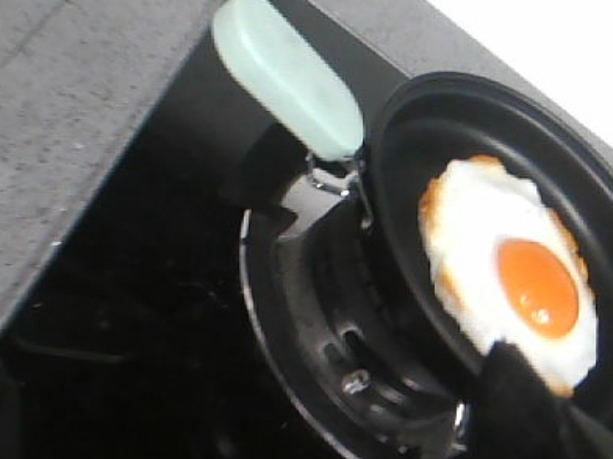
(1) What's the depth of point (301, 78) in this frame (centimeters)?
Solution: 23.5 centimeters, roughly.
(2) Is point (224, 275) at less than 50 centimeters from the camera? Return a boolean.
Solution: True
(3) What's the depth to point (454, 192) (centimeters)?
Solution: Estimated at 31.9 centimeters.
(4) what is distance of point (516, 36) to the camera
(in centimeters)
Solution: About 56.6 centimeters from the camera.
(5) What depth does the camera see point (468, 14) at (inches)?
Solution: Roughly 22.2 inches.
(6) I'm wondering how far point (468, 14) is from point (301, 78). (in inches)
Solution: ~14.4 inches
